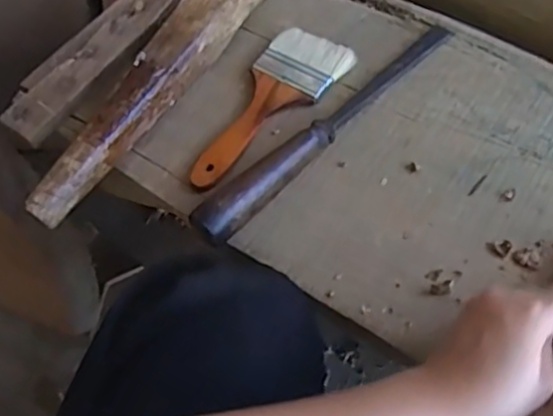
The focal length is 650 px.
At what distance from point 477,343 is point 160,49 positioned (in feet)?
1.176

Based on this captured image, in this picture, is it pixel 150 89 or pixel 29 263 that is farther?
pixel 29 263

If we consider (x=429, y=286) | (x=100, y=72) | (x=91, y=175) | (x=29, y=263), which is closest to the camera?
(x=429, y=286)

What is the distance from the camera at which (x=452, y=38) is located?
584mm

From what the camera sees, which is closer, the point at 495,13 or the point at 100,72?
the point at 100,72

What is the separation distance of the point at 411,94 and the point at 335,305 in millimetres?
202

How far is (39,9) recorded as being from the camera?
0.812 m

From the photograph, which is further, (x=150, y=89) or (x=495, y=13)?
(x=495, y=13)

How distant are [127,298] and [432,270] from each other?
0.227 metres

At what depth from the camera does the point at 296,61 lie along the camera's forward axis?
578 millimetres

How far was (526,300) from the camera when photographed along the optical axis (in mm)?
379

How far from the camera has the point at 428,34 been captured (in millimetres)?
591

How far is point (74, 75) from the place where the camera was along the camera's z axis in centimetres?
59.9

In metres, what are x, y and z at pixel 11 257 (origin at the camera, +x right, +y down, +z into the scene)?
(-0.303, 0.056, 0.768)

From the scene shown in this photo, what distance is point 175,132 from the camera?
57.4 centimetres

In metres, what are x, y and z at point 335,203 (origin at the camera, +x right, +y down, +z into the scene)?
(0.049, -0.004, 0.527)

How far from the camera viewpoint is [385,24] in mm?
602

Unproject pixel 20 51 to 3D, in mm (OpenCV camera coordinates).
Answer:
(-321, -197, 829)

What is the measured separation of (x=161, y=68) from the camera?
55.5 centimetres

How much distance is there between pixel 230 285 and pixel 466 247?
18.4 centimetres

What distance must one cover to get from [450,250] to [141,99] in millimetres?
282

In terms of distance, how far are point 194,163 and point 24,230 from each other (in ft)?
0.939

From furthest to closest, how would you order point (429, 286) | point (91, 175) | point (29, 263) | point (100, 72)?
point (29, 263) → point (100, 72) → point (91, 175) → point (429, 286)
